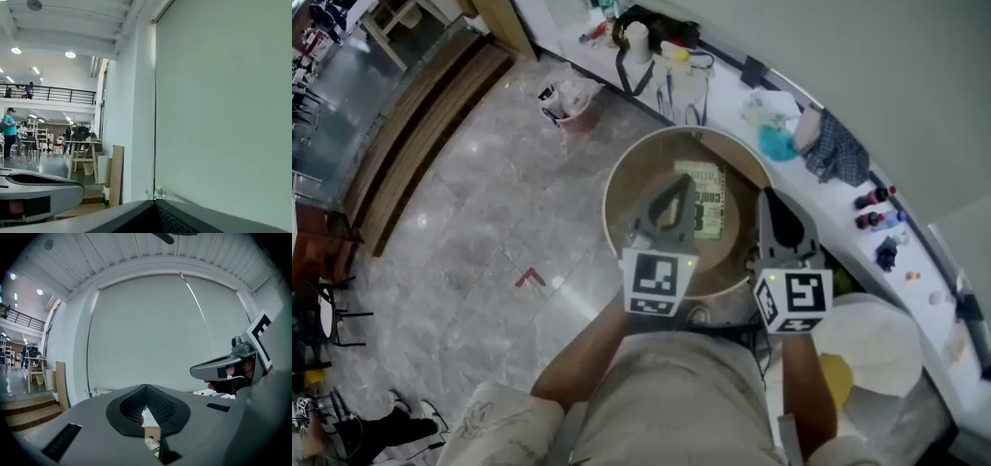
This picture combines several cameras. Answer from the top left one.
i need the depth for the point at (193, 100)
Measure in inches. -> I'd estimate 35.3 inches.
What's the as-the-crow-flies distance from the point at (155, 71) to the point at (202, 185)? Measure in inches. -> The distance is about 49.3 inches.
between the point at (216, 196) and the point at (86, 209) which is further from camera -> The point at (86, 209) is the more distant one.
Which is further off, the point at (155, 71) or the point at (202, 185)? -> I think the point at (155, 71).
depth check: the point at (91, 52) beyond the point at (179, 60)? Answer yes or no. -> yes
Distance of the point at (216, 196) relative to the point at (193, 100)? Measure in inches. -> Roughly 23.8 inches.
